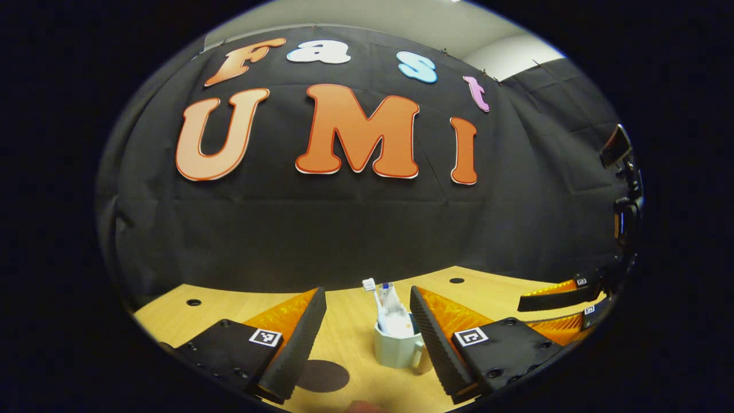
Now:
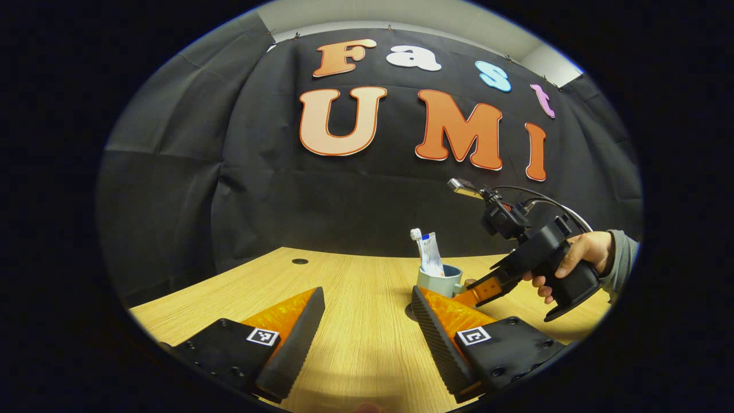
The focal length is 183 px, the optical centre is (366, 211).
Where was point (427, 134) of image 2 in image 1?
[312, 140]
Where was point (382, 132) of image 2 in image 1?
[258, 144]
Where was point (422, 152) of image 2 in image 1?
[304, 165]
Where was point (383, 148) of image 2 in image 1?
[259, 165]
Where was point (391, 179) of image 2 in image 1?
[268, 202]
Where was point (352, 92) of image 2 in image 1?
[231, 98]
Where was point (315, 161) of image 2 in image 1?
[190, 188]
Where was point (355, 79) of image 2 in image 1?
[243, 83]
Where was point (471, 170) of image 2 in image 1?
[376, 181]
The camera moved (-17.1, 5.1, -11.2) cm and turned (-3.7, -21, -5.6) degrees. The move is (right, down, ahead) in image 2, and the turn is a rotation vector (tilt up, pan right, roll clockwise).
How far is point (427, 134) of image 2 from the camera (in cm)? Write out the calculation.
In image 1: (312, 140)
Lens distortion: too large to triangulate
Depth by eye ≈ 57.3 cm
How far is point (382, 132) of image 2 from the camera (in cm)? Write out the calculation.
In image 1: (258, 144)
Lens distortion: too large to triangulate
Depth by eye ≈ 58.1 cm
